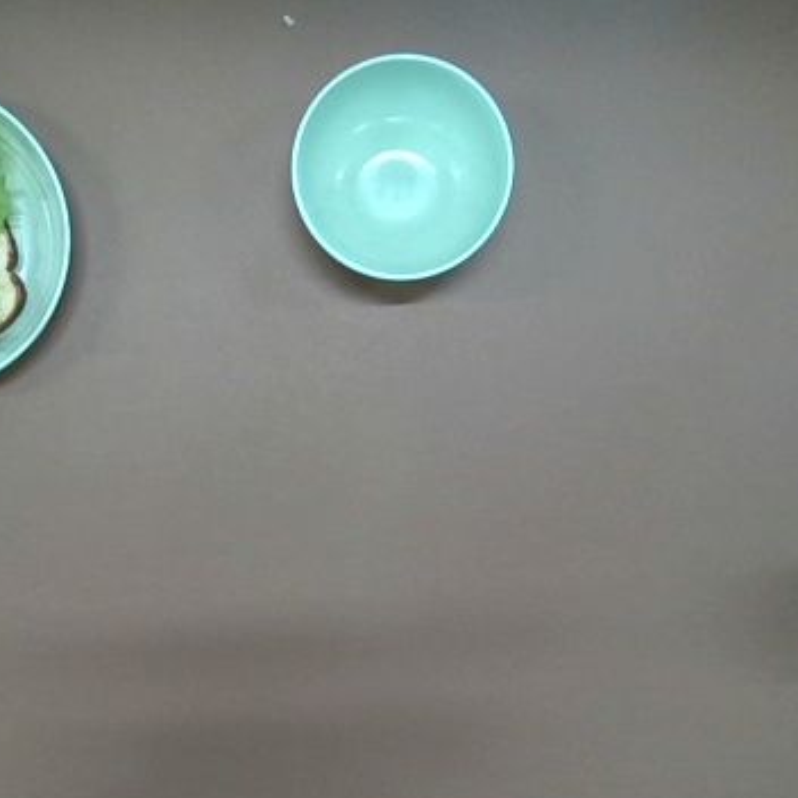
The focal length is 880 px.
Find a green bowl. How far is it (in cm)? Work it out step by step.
Location: (404, 141)
Edge pixels: (402, 55), (402, 279)
Size in the image = 279 - 55 = 224 px
True size ≈ 13.4 cm
Distance from the camera = focal length · true size / size in the image = 880 · 13.4 / 224 = 52.6 cm
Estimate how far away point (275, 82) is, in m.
0.581
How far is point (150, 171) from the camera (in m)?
0.587
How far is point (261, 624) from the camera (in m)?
0.616
